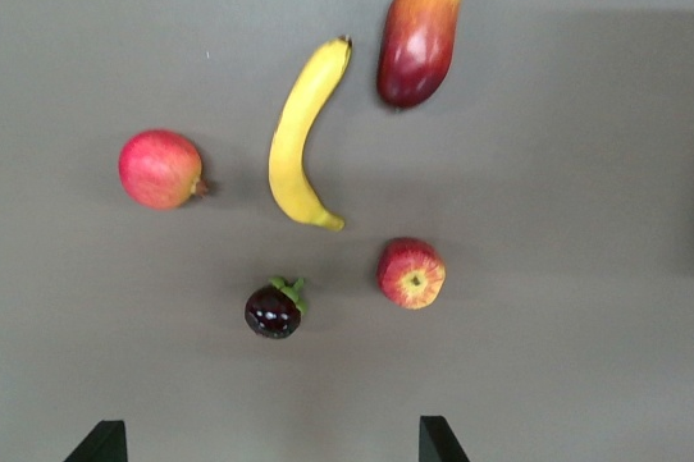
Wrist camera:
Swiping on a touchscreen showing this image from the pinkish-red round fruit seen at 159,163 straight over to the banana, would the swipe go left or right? Right.
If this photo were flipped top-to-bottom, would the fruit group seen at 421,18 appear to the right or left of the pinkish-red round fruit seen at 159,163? Right.
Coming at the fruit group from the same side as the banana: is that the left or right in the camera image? Left.
